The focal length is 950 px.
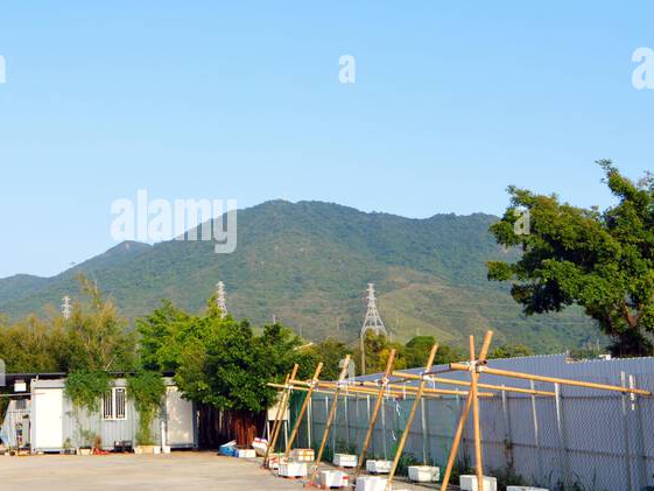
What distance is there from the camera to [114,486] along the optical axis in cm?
2331

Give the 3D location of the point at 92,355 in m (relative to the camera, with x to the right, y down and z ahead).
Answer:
(-14.12, 6.65, 56.05)

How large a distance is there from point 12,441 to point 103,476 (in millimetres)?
13461

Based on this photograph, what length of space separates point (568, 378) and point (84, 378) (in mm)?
23784

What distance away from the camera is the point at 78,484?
78.9ft

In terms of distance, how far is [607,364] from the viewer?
17.8 metres

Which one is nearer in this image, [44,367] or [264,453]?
[264,453]

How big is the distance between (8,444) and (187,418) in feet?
24.9

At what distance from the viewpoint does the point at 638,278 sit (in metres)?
40.3

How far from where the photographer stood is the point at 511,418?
20932 mm

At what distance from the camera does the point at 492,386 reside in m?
19.6

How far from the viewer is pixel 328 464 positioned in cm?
2851

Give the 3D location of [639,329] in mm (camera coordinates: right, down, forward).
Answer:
(12389, 3454, 40964)

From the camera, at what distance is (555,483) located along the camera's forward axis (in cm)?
1905

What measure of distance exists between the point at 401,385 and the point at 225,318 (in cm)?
2550

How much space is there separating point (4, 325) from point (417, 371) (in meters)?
50.5

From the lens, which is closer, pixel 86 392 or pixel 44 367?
pixel 86 392

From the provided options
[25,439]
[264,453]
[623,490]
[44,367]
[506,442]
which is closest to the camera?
[623,490]

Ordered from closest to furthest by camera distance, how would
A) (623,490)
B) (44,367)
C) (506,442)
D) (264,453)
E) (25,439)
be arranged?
(623,490), (506,442), (264,453), (25,439), (44,367)

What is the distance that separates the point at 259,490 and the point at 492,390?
606 centimetres

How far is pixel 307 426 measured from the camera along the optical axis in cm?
3363

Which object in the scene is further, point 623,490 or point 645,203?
point 645,203

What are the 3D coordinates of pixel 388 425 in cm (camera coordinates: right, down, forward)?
(163, 495, 2665)
